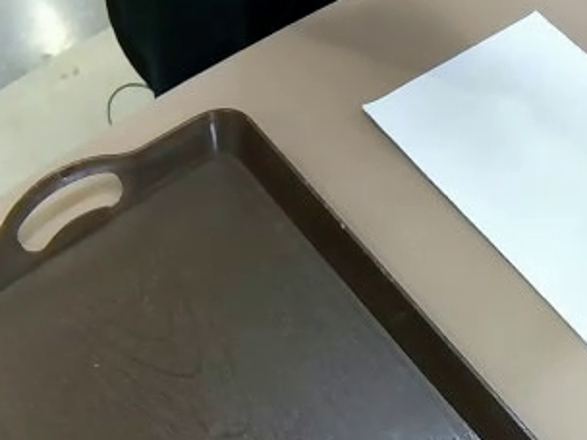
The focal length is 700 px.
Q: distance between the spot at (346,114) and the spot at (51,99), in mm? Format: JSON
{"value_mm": 1419}

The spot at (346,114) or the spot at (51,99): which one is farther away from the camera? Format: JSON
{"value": "spot at (51,99)"}

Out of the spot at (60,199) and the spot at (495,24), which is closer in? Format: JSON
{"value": "spot at (60,199)"}

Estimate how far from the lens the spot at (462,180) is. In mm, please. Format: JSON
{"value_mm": 507}

